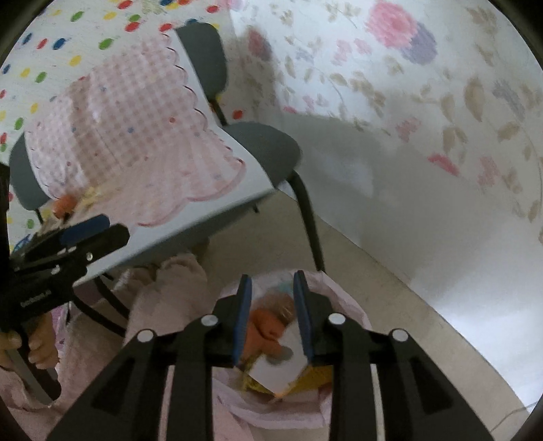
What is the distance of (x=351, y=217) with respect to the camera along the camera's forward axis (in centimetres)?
66.6

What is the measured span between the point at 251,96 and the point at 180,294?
2.560ft

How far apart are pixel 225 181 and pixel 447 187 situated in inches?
16.52

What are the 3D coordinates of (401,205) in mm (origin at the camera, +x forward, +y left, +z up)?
(457, -324, 40)

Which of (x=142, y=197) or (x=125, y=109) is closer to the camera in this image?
(x=142, y=197)

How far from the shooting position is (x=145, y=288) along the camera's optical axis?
32.6cm

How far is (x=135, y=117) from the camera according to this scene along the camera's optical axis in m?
0.421

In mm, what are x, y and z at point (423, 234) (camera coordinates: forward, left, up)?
(427, -379, -31)

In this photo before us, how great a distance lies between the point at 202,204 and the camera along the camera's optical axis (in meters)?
0.244

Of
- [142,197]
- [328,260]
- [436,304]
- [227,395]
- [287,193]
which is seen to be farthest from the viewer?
[287,193]

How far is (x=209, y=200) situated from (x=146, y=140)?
394 mm

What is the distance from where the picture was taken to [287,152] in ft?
0.968

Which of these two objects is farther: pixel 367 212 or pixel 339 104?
pixel 367 212

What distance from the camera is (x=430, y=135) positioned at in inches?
11.77

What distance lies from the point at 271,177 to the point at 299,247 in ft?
1.691

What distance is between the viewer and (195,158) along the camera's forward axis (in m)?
0.352

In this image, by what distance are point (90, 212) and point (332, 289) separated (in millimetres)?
459

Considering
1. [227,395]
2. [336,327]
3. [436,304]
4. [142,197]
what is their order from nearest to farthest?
[336,327] < [227,395] < [142,197] < [436,304]

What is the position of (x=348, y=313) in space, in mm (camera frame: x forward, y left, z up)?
(295, -123, -145)

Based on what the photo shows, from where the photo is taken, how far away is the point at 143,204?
0.273m

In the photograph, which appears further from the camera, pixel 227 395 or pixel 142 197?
pixel 142 197

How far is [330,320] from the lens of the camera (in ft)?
0.244

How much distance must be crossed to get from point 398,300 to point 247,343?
484 millimetres
